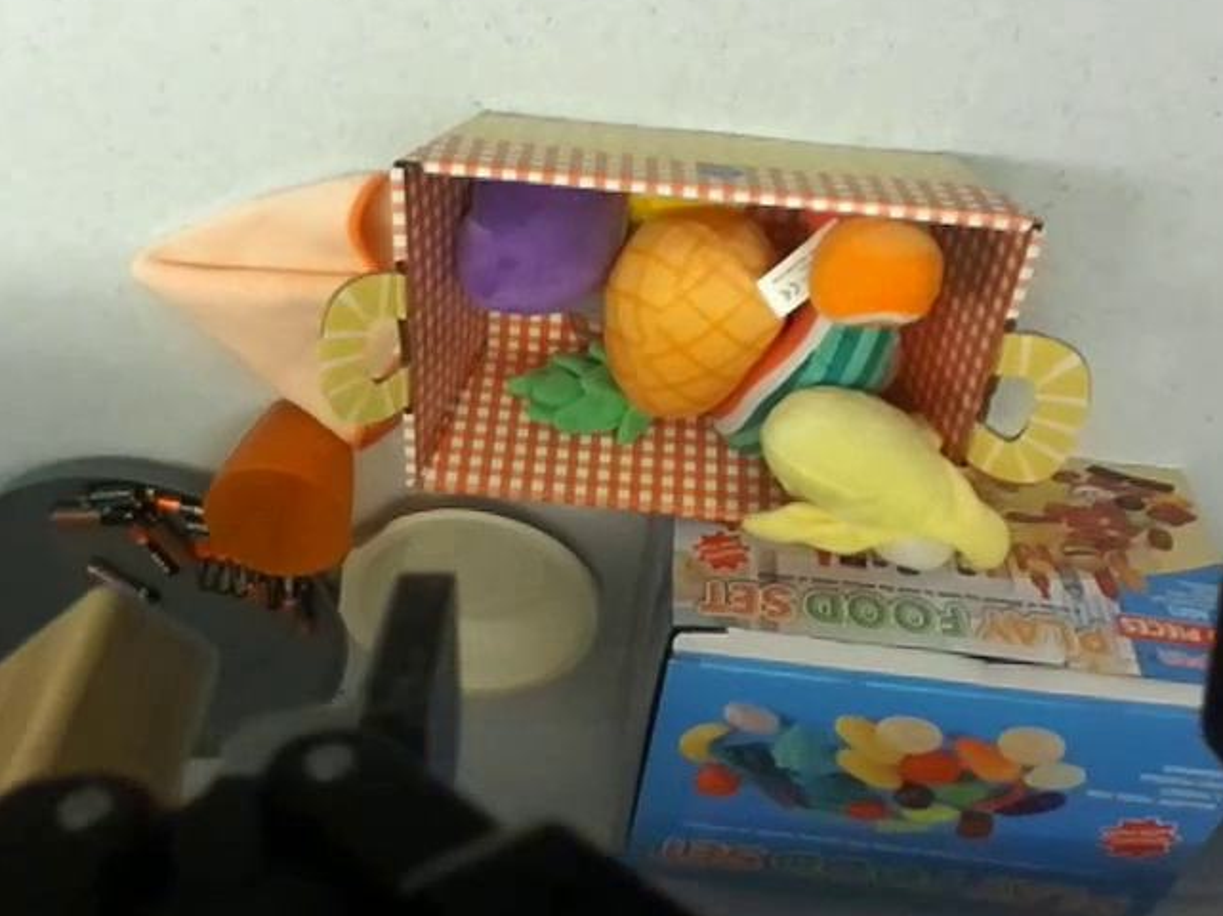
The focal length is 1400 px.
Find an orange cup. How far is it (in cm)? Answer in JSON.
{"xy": [279, 495], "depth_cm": 76.0}
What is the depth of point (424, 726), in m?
0.13
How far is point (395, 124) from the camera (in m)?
0.68
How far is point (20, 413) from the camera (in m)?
0.83
